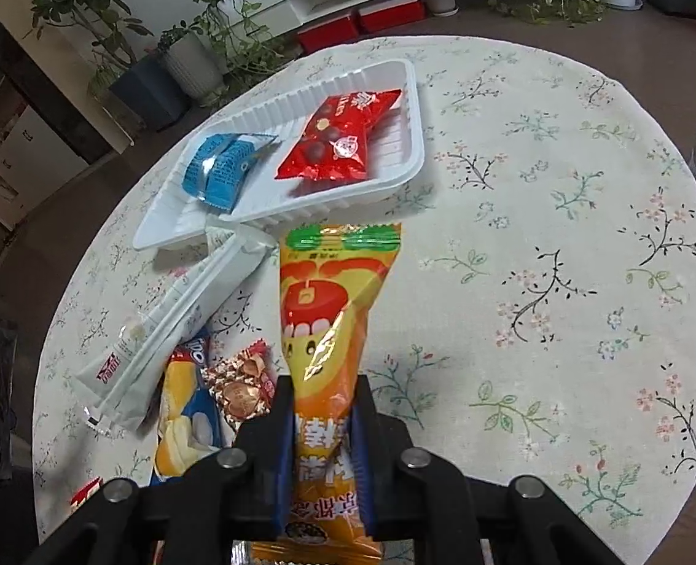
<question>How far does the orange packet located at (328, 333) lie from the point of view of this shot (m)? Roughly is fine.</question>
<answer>0.10 meters</answer>
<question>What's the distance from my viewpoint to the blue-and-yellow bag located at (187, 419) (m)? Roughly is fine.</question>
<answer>0.17 meters</answer>
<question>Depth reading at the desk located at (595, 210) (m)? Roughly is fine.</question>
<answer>0.18 meters</answer>
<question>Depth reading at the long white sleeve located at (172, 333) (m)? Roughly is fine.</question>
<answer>0.21 meters</answer>
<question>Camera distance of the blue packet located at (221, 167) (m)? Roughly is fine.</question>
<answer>0.31 meters</answer>
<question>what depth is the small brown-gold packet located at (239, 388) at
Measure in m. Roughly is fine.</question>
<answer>0.20 meters</answer>
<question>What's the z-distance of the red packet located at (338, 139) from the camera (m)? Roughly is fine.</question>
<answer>0.27 meters</answer>
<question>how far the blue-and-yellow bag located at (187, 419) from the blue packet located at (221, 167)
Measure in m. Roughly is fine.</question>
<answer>0.22 meters</answer>
